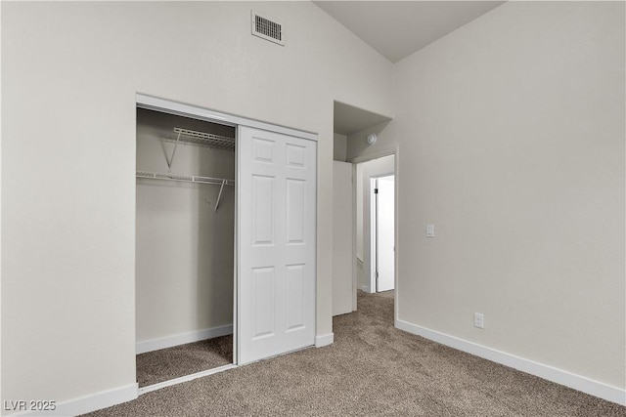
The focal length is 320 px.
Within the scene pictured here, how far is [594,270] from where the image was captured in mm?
2158

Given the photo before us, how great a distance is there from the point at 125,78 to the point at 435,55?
2806 mm

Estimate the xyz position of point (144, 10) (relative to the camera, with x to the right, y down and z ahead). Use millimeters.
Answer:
(-1131, -1330, 2150)

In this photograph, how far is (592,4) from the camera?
2.19 meters

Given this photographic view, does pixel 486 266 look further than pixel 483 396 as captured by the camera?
Yes

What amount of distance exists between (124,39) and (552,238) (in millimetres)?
3273

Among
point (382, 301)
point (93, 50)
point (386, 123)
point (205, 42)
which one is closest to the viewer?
point (93, 50)

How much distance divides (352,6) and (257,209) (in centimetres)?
206

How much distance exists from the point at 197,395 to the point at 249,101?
7.17 feet

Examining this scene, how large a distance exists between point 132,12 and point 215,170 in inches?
59.6

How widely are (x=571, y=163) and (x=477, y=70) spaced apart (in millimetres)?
1150

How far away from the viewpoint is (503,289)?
266cm

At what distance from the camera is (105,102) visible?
2.01 m

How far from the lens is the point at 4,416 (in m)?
1.72

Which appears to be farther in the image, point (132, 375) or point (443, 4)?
point (443, 4)

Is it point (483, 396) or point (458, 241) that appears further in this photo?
point (458, 241)

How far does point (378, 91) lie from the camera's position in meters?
3.54

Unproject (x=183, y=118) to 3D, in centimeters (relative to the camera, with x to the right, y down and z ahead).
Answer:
(-125, -87, 310)

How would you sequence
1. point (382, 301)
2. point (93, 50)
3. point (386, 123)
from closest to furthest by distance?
point (93, 50) < point (386, 123) < point (382, 301)

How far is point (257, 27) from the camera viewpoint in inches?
105

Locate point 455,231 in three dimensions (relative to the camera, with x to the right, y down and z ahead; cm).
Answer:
(134, 22, 303)

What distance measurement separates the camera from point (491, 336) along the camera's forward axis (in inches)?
107

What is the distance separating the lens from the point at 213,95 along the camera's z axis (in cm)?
243
